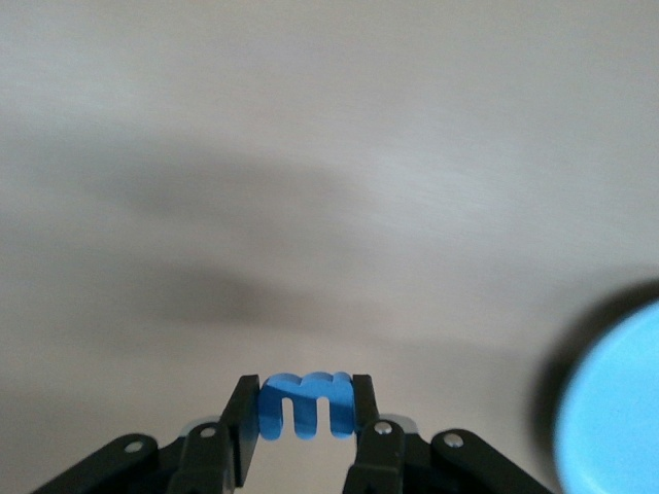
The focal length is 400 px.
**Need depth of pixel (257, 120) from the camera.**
roughly 24.1 centimetres

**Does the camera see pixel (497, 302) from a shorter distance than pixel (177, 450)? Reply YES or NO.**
NO

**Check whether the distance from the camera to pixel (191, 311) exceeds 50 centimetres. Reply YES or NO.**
NO

